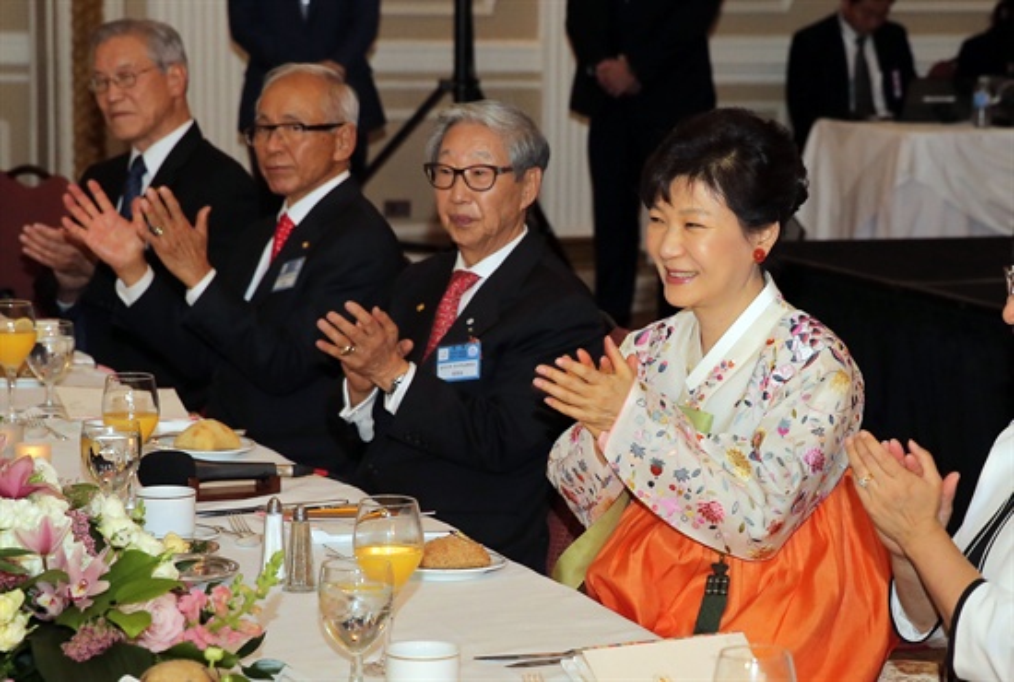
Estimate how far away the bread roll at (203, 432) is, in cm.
461.3
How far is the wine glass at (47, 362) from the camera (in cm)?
503.7
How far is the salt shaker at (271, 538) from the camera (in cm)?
349.0
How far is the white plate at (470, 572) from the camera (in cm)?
346.9
